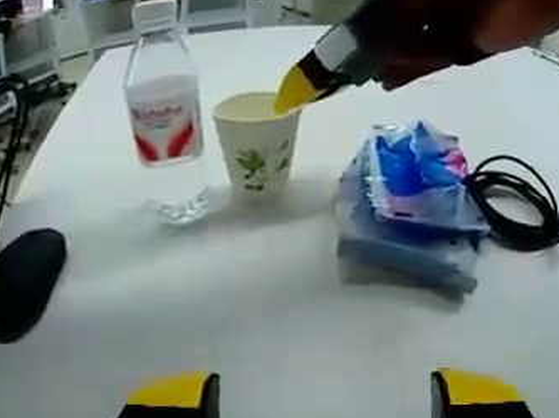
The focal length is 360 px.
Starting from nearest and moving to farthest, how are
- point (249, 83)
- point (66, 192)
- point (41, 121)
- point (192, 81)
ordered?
point (192, 81) → point (66, 192) → point (249, 83) → point (41, 121)

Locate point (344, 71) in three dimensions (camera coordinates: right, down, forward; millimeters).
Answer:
(42, -94, 226)

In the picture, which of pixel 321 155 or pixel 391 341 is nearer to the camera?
pixel 391 341

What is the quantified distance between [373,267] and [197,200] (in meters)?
0.149

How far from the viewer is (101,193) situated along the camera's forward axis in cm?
33.0

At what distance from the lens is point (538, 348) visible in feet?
0.589

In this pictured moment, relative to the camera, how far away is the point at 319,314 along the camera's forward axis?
0.219m

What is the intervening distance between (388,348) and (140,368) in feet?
0.499

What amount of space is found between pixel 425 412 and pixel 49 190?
16.00 inches

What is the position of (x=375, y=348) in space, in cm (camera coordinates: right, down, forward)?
(5.6, 8.4, 19.7)

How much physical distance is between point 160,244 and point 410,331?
19.7 centimetres

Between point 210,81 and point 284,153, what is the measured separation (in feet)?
1.241

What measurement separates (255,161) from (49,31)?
2.997m

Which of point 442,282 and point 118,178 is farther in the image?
point 118,178

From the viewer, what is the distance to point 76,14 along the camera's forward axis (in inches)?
148.74

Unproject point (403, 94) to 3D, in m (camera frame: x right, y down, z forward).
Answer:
(0.201, -0.191, 0.541)

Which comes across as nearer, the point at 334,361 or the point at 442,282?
the point at 334,361

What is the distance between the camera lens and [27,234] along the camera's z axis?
0.252 m

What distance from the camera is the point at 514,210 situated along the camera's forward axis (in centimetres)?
29.7

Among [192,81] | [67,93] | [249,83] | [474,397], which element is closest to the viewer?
[474,397]

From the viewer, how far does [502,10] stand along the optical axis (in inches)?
5.40

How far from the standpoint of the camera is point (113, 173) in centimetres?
36.1

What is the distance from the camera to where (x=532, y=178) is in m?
0.347
